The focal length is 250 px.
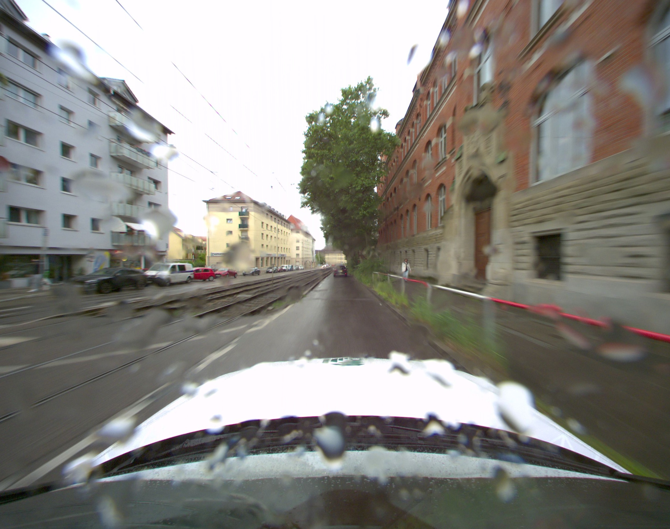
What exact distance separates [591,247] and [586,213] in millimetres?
786

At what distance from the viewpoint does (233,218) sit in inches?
2222

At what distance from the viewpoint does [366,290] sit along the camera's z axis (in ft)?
47.4

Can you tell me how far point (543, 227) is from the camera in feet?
22.8

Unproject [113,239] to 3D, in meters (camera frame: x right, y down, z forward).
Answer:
(-20.61, -2.10, 22.85)

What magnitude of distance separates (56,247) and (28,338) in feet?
64.9

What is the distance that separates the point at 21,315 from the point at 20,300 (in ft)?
20.5

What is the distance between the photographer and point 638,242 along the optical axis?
15.4 feet

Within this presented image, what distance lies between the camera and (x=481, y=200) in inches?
442

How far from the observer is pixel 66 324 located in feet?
22.2

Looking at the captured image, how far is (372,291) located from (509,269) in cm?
638

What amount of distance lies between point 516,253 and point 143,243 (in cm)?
3052

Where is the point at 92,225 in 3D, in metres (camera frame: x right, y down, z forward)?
(-21.69, -3.27, 22.03)

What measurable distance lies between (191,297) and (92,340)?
8.05 metres

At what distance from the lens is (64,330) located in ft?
20.3

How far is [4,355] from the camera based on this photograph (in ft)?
14.5

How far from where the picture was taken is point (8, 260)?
675 inches

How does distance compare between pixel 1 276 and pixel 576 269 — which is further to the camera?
pixel 1 276

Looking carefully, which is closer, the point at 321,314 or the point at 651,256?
the point at 651,256

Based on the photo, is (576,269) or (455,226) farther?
(455,226)

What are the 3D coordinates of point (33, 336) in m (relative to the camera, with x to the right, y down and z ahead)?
(-6.93, 1.64, 5.67)

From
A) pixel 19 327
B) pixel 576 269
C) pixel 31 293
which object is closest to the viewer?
pixel 576 269

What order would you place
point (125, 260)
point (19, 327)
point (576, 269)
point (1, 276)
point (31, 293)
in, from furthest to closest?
1. point (125, 260)
2. point (1, 276)
3. point (31, 293)
4. point (19, 327)
5. point (576, 269)
